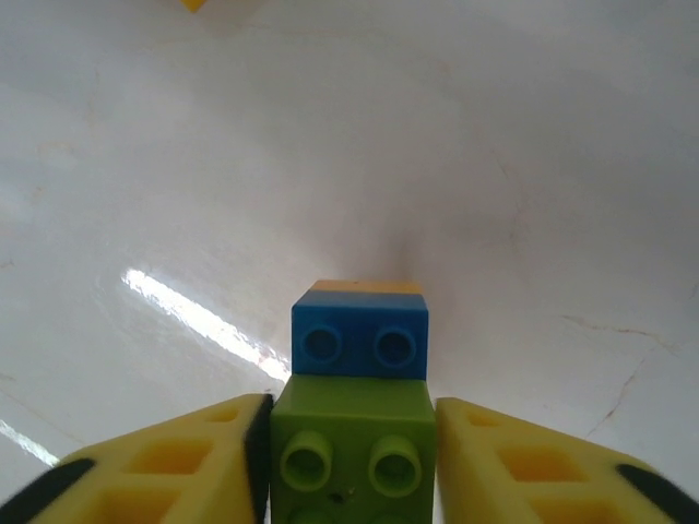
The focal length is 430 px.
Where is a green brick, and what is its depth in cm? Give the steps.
Pixel: (353, 439)
Edges: (272, 449), (435, 449)
Apparent size = 435 − 272 = 163 px
Physical size ≈ 3.0 cm
Distance from the camera = focal length × physical size / apparent size = 430 × 3.0 / 163 = 7.9 cm
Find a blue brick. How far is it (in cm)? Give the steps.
Pixel: (345, 333)
Edges: (292, 332), (427, 337)
Apparent size = √((427 − 292)² + (337 − 332)²) = 135 px
Physical size ≈ 3.0 cm
Distance from the camera = focal length × physical size / apparent size = 430 × 3.0 / 135 = 9.6 cm
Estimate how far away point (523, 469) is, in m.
0.071
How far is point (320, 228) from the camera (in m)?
0.173
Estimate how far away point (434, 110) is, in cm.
16.3
